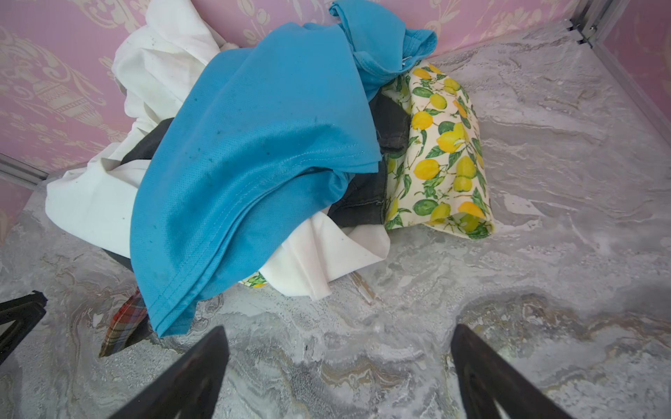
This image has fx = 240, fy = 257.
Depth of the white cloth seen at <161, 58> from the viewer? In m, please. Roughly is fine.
Somewhere near 0.25 m.
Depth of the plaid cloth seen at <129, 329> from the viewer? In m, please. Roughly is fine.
Somewhere near 0.30 m.
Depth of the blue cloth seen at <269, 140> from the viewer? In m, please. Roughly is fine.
Somewhere near 0.19 m.
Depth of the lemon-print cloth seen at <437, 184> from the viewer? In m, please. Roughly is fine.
Somewhere near 0.23 m.
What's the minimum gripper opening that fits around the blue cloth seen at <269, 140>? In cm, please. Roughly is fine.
I'd say 15 cm.
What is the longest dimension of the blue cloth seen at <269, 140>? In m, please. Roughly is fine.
Best guess, 0.26 m.
